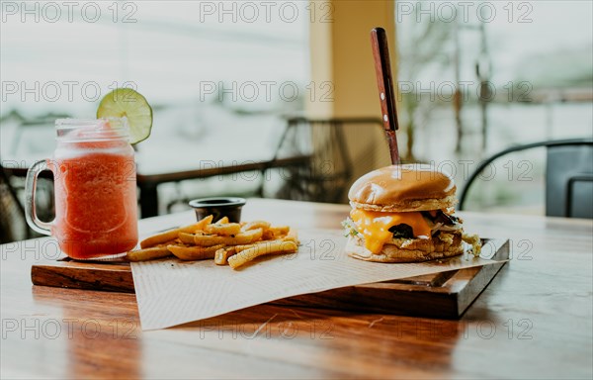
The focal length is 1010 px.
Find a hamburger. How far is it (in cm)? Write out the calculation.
Pixel: (405, 216)
Opposite edges: (350, 212), (478, 237)
Size in the image = sqrt((478 - 350)^2 + (237 - 212)^2) = 130 px
Real size: about 12.5 cm
Distance = focal length * real size / size in the image = 1010 * 12.5 / 130 = 97.1 cm
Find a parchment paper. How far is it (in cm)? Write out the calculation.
Pixel: (265, 280)
Opposite edges: (137, 295), (490, 247)
Size in the image = sqrt((490 - 137)^2 + (295 - 247)^2) = 356 px
Real size: about 32.7 cm
Distance = focal length * real size / size in the image = 1010 * 32.7 / 356 = 92.8 cm
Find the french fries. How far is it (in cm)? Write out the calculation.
Pixel: (218, 241)
Opposite edges: (127, 253), (297, 237)
Size in the image = sqrt((297 - 127)^2 + (253 - 237)^2) = 171 px
Real size: about 17.3 cm
Distance = focal length * real size / size in the image = 1010 * 17.3 / 171 = 102.2 cm
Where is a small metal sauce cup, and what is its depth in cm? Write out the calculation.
Pixel: (218, 208)
Opposite edges: (190, 205), (241, 208)
Size in the image = sqrt((241 - 190)^2 + (208 - 205)^2) = 51 px
Real size: about 5.9 cm
Distance = focal length * real size / size in the image = 1010 * 5.9 / 51 = 116.8 cm
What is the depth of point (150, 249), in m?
1.02
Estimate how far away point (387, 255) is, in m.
0.96
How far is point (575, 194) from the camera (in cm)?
144.4
